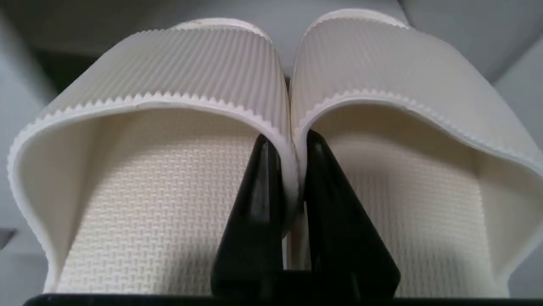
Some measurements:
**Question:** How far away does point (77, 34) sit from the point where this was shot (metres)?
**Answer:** Approximately 0.222 metres.

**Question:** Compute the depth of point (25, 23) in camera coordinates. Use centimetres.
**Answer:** Approximately 21.2 centimetres.

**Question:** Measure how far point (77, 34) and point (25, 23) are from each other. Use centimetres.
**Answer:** Approximately 3.5 centimetres.

